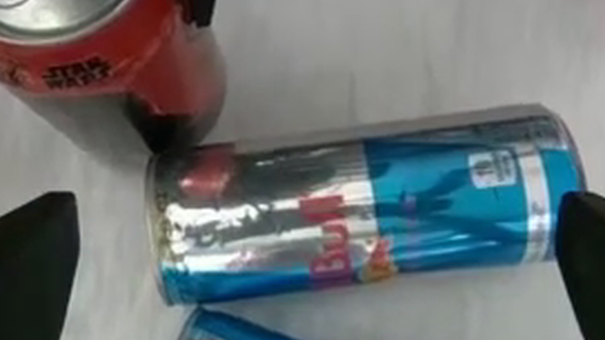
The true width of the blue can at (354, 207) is 1.8 in.
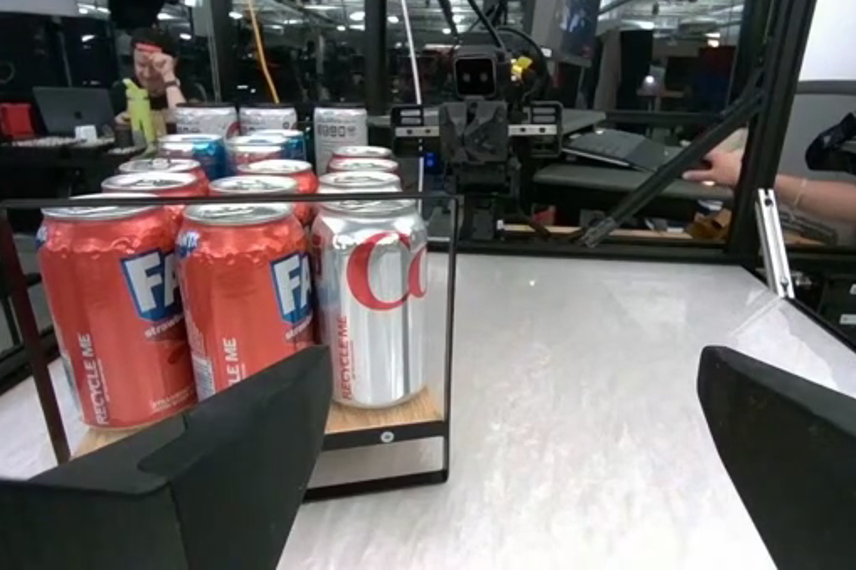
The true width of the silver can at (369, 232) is 2.3 in.
